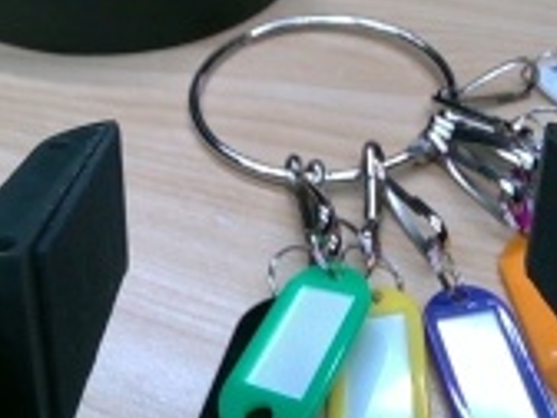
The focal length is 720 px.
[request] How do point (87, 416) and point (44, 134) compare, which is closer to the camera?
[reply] point (87, 416)
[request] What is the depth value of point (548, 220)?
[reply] 0.098 meters
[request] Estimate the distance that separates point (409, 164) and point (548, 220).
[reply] 0.117 meters
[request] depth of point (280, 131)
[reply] 0.224 meters
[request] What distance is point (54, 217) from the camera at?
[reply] 0.078 meters
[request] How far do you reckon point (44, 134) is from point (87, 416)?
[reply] 0.096 meters
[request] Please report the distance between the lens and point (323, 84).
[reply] 0.240 meters
